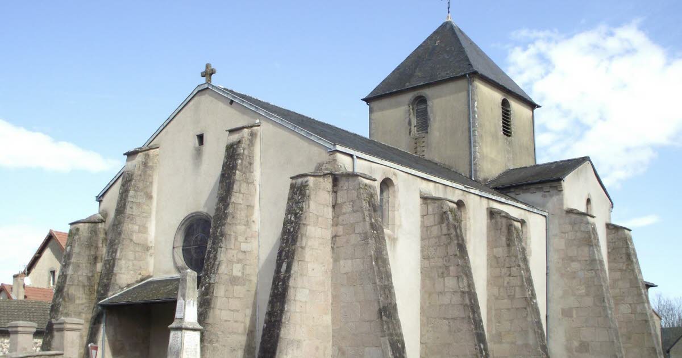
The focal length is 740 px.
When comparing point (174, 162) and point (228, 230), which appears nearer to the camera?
point (228, 230)

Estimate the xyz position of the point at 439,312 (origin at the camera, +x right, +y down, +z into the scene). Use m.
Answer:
(2.43, 3.32, 18.38)

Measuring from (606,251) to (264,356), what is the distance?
15.4 m

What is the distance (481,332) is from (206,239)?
7.32m

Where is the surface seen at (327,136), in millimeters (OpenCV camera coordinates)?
(-344, -1106, 19125)

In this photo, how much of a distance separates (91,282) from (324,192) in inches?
310

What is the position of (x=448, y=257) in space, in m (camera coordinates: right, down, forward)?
(2.69, 1.96, 18.61)

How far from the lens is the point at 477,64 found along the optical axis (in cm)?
2719

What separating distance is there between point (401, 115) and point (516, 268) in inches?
351

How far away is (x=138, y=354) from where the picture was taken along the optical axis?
1966 cm

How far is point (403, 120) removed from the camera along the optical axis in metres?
27.7

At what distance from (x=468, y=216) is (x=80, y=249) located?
10.9 meters

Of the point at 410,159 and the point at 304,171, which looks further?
the point at 410,159

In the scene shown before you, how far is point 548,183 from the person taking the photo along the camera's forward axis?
80.2 feet

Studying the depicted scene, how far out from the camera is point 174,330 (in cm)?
1353

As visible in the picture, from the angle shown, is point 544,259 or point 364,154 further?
point 544,259

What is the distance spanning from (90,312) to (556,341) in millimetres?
13879

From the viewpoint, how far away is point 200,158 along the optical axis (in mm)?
20203

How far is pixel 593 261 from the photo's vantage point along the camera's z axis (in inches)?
911

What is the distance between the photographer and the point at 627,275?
25281mm

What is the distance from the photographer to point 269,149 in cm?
1856

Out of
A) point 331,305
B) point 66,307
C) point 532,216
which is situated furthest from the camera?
point 532,216

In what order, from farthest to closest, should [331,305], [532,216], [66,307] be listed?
[532,216] > [66,307] > [331,305]
